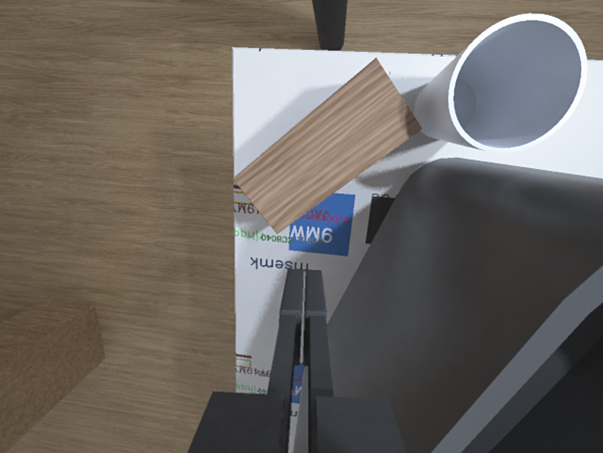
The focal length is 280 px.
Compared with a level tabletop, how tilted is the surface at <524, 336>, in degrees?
89
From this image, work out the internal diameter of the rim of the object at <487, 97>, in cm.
6.4
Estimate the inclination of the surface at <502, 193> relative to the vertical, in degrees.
0
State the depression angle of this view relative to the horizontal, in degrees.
72
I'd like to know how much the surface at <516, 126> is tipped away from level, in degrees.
86
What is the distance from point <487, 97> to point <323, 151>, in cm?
14.7
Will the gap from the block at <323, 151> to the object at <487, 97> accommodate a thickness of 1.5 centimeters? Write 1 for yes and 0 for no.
0
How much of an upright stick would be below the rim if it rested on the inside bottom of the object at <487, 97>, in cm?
10.0
